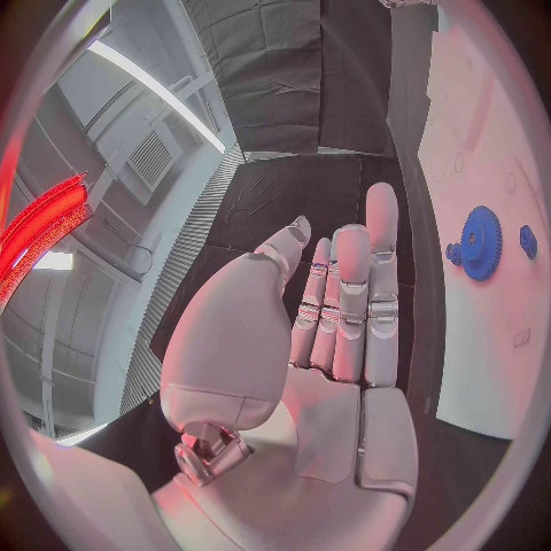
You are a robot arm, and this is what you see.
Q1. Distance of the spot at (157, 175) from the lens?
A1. Approx. 1572 millimetres

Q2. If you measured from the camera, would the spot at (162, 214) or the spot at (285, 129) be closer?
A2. The spot at (285, 129)

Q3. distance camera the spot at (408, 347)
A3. Approx. 523 millimetres

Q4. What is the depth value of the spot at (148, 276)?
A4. Approx. 1275 millimetres

